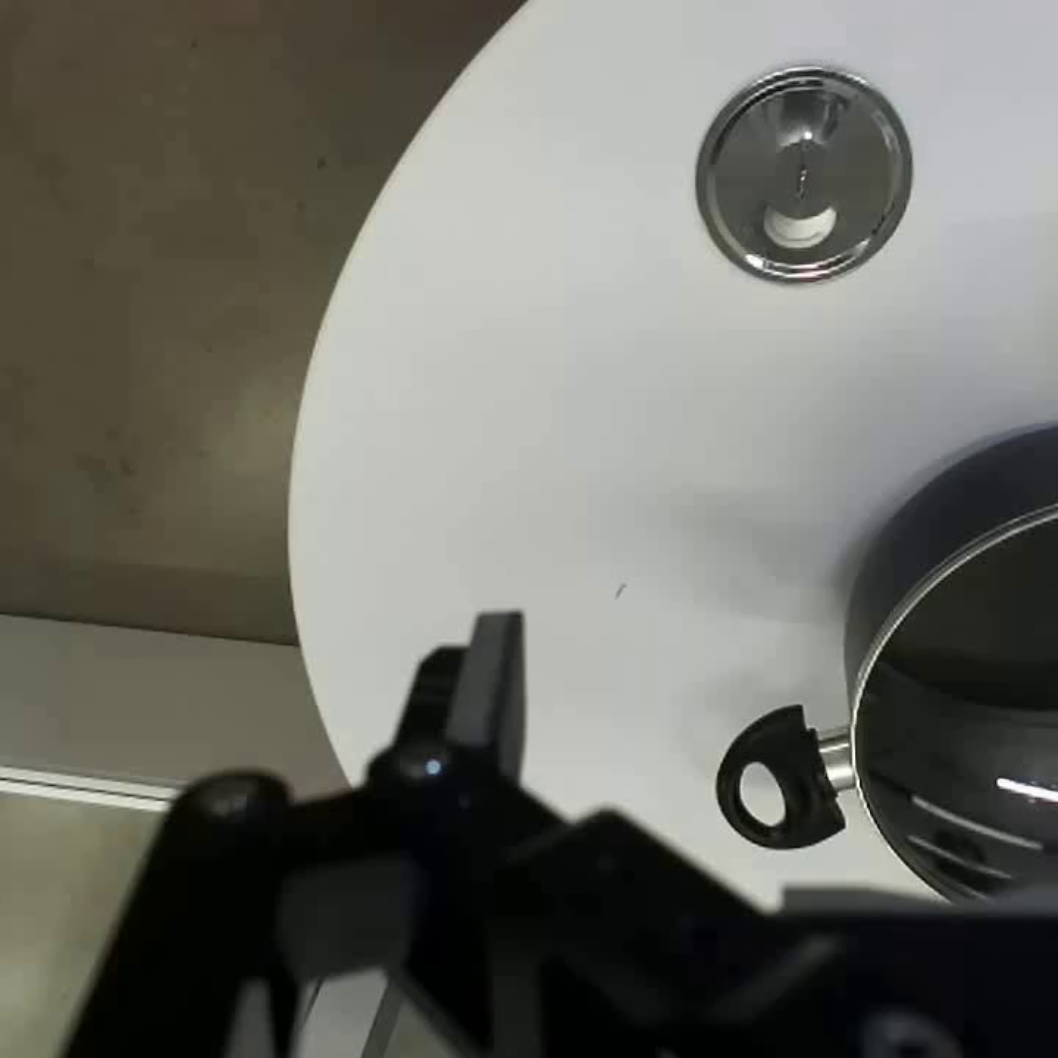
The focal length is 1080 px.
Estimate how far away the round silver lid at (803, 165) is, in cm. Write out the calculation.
Physical size ≈ 9.8 cm
Opposite edges: (803, 68), (803, 281)
Apparent size = 281 − 68 = 213 px
Depth = focal length × physical size ÷ apparent size = 1080 × 9.8 ÷ 213 = 49.7 cm
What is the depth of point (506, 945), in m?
0.096
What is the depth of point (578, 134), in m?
0.523
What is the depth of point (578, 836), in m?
0.096
